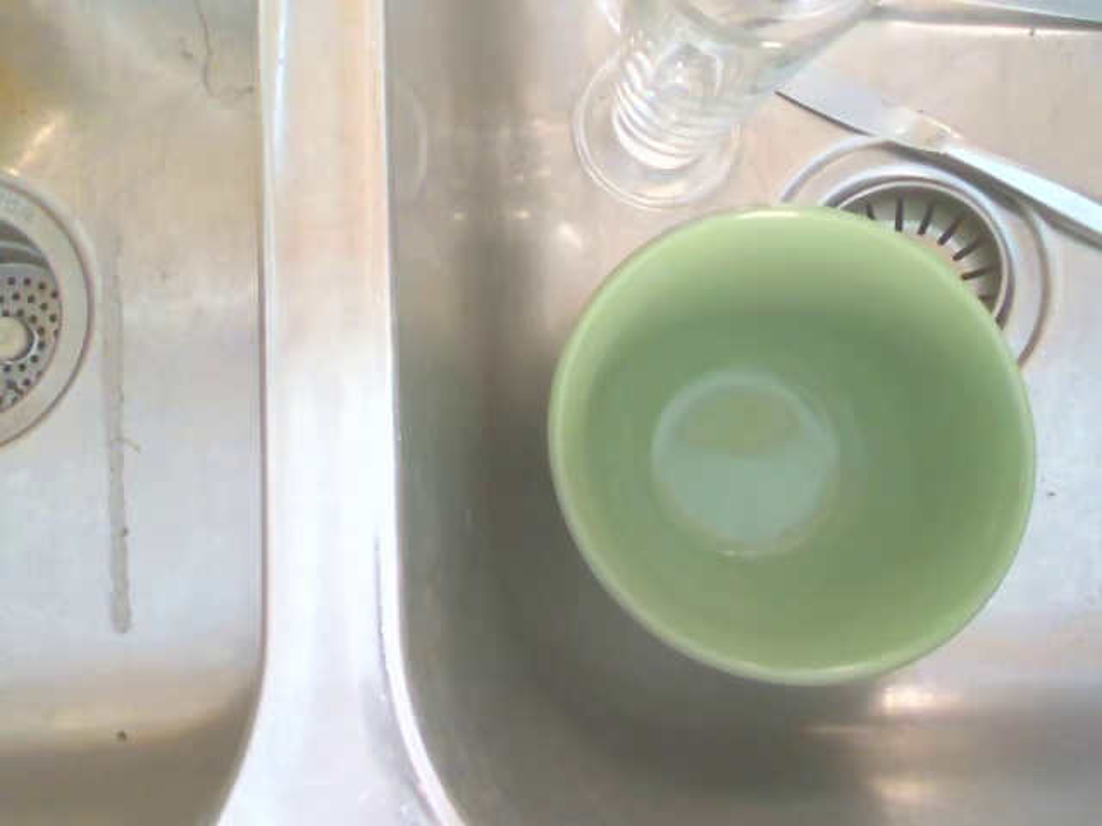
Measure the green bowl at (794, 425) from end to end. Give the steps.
Actual size ≈ 16.0 cm
Edges: (550, 445), (1032, 445)
Size in pixels = 1032 - 550 = 482 px
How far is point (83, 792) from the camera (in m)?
0.391
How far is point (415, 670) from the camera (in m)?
0.222
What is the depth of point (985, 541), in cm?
34.7
